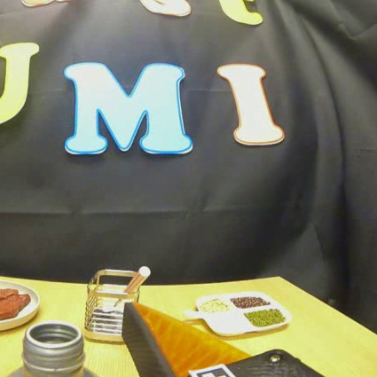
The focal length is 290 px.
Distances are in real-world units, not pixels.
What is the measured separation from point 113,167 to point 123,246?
0.234 meters

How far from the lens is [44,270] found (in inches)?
25.90

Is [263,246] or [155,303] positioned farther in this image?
[263,246]

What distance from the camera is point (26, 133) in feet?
2.195

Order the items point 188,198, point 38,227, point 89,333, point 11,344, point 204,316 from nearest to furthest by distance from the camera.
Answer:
1. point 11,344
2. point 89,333
3. point 204,316
4. point 38,227
5. point 188,198

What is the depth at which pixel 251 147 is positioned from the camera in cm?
83.1

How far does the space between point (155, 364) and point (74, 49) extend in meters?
0.897

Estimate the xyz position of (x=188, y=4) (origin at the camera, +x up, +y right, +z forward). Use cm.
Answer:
(73.9, 9.5, 87.1)

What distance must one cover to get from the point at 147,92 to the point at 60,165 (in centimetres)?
33.6

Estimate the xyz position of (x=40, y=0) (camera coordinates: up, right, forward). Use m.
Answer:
(0.774, -0.410, 0.727)

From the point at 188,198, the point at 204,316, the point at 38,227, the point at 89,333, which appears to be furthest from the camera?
the point at 188,198

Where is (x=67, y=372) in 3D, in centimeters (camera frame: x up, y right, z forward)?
(-9.4, -4.2, 9.6)

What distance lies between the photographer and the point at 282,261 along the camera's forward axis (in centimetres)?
84.1

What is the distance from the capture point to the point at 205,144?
800 millimetres

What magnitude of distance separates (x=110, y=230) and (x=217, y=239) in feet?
0.950

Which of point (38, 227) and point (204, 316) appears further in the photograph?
point (38, 227)

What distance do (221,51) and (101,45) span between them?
15.13 inches

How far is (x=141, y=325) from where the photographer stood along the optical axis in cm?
12.2

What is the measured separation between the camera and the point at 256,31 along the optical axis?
3.043 feet

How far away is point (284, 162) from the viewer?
0.855m

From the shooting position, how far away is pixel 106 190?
2.354 ft

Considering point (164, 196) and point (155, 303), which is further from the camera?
point (164, 196)

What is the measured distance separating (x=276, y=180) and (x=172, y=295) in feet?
1.566
